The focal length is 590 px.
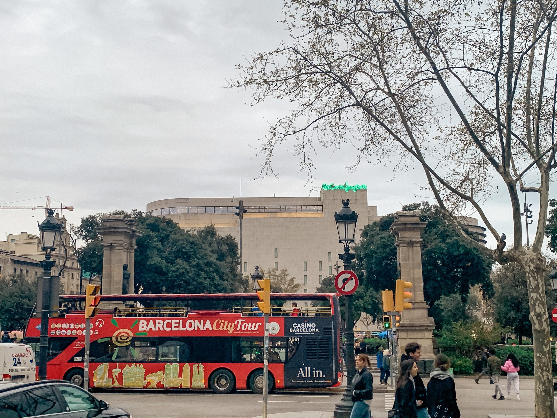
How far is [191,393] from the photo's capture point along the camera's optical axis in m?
22.3

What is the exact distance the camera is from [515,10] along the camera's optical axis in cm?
1191

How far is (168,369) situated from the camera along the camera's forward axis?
22.2 m

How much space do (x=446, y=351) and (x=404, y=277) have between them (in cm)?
511

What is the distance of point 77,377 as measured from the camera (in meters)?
22.6

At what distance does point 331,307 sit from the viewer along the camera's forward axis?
21.9 meters

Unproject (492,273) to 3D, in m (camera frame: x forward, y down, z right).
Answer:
(65.31, 7.14, 23.56)

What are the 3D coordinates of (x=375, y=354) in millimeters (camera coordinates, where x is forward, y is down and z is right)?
(45781, 11231, 7490)

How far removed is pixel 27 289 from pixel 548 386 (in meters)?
53.2

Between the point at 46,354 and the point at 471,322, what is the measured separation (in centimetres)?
2354

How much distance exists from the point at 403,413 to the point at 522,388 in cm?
1921

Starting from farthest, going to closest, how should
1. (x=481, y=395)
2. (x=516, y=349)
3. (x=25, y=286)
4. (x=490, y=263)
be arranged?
1. (x=25, y=286)
2. (x=490, y=263)
3. (x=516, y=349)
4. (x=481, y=395)

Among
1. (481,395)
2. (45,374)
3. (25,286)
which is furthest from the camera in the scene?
(25,286)

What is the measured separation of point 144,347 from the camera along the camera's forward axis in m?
22.4

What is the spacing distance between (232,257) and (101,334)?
52993 mm

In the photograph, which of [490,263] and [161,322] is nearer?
[161,322]

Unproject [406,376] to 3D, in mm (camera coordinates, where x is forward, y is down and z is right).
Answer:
(8133, 2287, 1760)

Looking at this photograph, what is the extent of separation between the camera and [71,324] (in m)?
22.8

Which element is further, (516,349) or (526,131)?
(516,349)

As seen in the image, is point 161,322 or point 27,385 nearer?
point 27,385

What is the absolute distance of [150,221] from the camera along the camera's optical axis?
5456 centimetres

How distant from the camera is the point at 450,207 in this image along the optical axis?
46.0 ft

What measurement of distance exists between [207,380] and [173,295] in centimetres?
347
